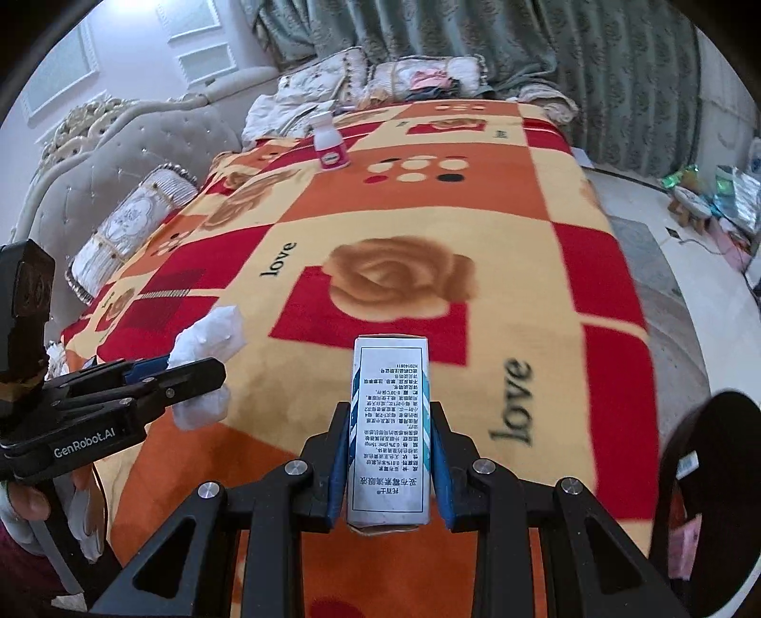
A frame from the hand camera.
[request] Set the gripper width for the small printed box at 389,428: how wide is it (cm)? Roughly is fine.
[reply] approximately 3 centimeters
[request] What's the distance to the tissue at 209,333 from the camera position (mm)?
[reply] approximately 153 millimeters
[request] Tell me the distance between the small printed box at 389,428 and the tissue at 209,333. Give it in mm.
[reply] approximately 124 millimeters
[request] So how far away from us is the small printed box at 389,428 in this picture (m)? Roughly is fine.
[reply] approximately 0.10 meters
